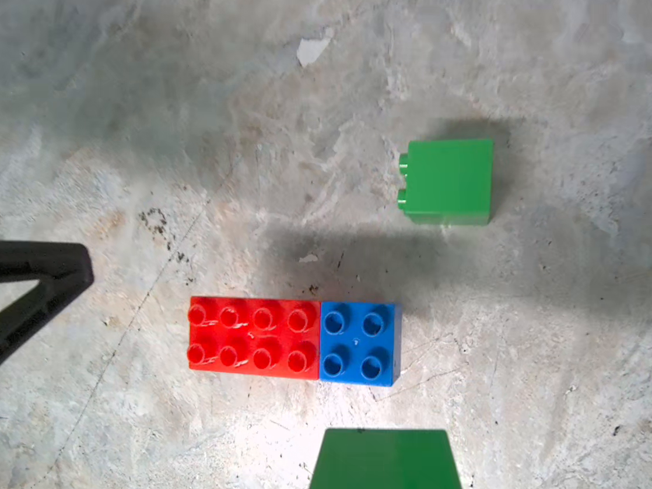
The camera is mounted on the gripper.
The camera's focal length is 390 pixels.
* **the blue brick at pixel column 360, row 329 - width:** 33 millimeters
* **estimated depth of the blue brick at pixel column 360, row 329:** 162 millimeters
